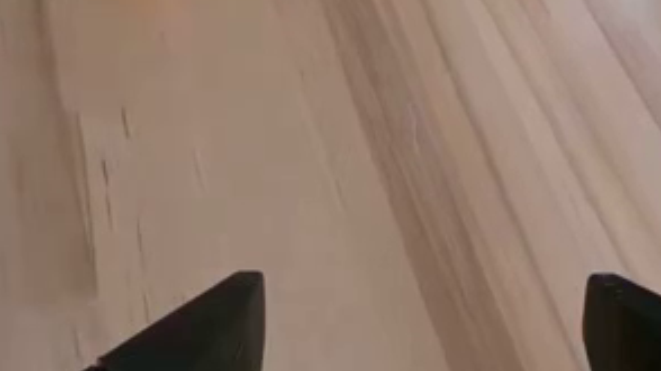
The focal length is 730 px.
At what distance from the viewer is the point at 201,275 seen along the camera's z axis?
255 mm

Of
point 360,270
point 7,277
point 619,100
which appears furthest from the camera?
point 619,100

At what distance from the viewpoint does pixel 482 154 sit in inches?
12.05

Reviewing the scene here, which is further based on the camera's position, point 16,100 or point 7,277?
point 16,100

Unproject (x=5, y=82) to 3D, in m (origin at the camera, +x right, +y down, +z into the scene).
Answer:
(-0.120, -0.039, 0.276)

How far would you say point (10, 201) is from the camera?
254mm

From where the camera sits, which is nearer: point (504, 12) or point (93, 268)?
point (93, 268)

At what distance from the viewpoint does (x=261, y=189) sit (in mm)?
276

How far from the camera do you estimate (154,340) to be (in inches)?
3.21

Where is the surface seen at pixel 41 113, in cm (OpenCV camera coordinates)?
(-10.6, -2.6, 27.2)

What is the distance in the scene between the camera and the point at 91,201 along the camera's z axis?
0.855 ft

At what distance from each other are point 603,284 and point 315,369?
162 mm

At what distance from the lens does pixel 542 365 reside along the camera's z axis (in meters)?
0.265

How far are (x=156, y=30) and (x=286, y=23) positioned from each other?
55 millimetres

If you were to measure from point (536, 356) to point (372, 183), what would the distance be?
90mm

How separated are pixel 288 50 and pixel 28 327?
14.9 centimetres

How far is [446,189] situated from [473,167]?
0.018 metres

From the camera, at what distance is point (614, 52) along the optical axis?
353 mm

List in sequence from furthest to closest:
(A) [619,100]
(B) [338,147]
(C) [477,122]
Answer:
(A) [619,100] > (C) [477,122] > (B) [338,147]

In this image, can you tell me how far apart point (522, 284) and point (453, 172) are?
5.3 cm

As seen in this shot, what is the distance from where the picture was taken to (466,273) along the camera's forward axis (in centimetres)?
27.7

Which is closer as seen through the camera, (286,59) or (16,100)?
(16,100)

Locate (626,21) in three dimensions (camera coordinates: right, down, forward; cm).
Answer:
(15.2, -8.4, 36.6)
